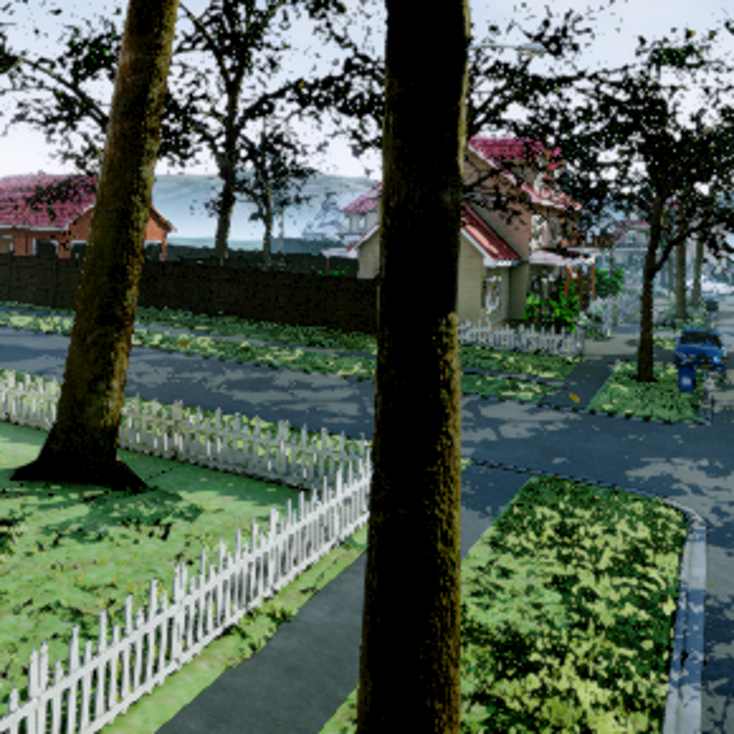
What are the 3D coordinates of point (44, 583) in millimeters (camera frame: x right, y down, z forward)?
(-4046, 2589, 10269)

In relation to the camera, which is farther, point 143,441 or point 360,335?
point 360,335

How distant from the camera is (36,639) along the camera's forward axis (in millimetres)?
9059

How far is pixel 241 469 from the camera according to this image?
1542cm

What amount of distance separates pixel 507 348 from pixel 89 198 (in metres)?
27.5

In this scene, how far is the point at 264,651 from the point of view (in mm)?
9543

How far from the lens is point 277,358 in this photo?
28702 millimetres

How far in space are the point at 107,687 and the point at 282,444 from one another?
271 inches

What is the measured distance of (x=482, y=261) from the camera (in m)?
36.6

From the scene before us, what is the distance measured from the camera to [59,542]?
37.6ft

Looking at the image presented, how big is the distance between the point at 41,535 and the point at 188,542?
2.08 metres

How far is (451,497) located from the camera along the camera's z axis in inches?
239

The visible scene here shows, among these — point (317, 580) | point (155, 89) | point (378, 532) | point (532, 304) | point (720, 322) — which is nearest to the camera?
point (378, 532)

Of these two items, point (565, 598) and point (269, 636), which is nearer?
point (269, 636)

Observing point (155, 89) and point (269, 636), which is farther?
point (155, 89)

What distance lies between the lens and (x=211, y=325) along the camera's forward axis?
34.9 meters

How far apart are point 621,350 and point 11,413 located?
26.0 m

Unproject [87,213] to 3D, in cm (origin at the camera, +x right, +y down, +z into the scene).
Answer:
(-1685, -919, 4598)

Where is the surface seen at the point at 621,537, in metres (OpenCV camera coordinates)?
(3.85, 2.48, 14.10)

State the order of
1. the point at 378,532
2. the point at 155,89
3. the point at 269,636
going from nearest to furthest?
the point at 378,532 < the point at 269,636 < the point at 155,89

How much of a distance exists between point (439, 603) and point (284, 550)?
5256 mm

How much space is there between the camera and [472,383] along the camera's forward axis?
1047 inches

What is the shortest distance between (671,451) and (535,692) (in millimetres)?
12086
